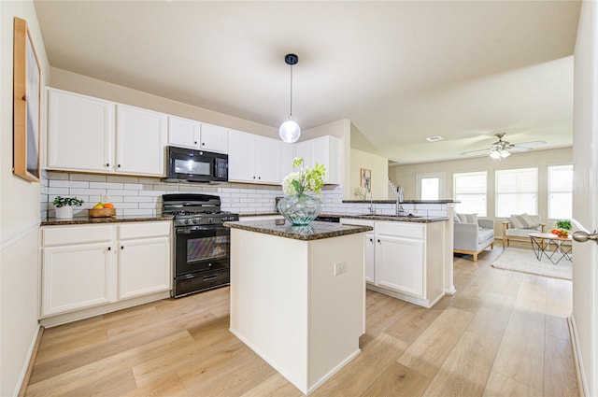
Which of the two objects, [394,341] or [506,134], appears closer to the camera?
[394,341]

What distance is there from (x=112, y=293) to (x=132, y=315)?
0.28 metres

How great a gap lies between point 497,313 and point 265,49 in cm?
339

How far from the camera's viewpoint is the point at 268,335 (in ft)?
5.85

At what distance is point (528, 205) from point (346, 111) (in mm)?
6222

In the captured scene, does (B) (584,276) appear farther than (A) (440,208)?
No

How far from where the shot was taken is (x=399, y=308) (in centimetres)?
266

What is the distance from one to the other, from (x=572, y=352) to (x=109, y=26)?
4.35 m

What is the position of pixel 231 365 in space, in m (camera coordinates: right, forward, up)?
(-0.46, 1.74, -1.13)

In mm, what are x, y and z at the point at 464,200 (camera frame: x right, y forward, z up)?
(5159, 7957, -58)

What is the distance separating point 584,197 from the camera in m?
1.61

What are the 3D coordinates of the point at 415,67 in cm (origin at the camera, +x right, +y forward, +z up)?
(121, 266, 136)

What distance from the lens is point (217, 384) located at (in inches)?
61.5

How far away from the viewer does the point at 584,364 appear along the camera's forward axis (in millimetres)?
1490

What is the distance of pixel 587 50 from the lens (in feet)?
5.18

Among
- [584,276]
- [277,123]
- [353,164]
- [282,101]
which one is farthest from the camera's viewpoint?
[353,164]

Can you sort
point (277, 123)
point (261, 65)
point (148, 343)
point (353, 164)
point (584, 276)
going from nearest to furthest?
point (584, 276) → point (148, 343) → point (261, 65) → point (277, 123) → point (353, 164)

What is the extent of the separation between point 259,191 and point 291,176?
8.87ft

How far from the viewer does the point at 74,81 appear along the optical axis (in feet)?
9.13

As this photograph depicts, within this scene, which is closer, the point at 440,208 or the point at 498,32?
the point at 498,32

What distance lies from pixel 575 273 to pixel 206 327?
318 centimetres

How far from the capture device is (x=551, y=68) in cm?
268

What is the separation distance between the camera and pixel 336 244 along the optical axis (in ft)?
5.51
